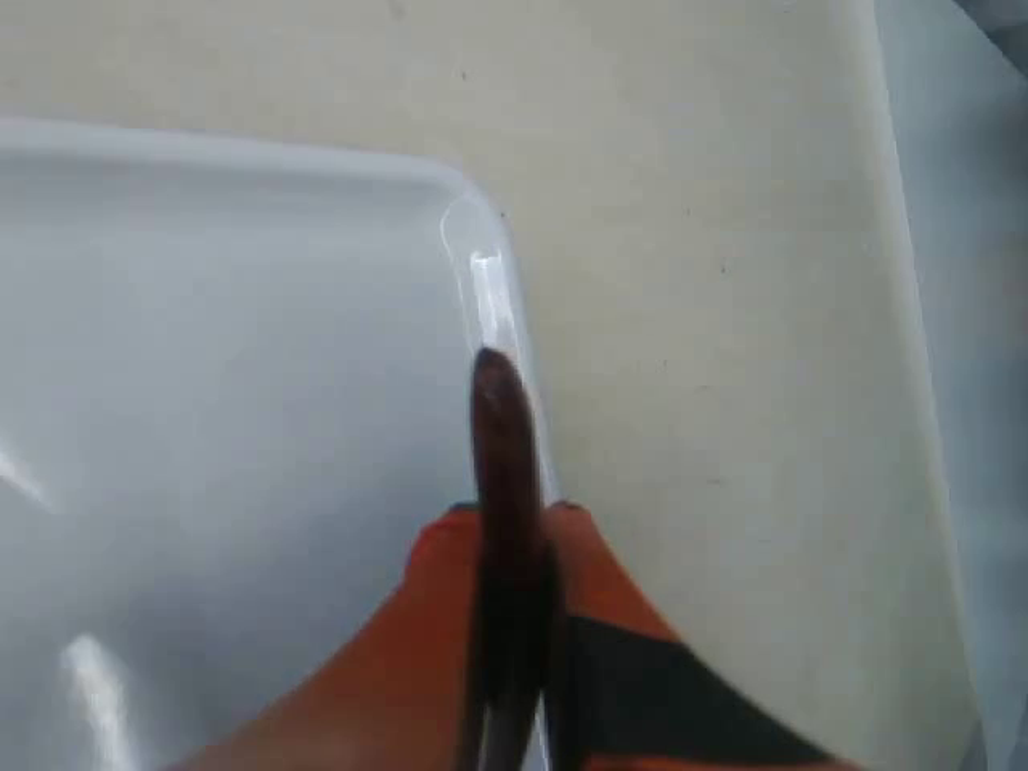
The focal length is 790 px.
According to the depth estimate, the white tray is 17.1 cm from the camera.
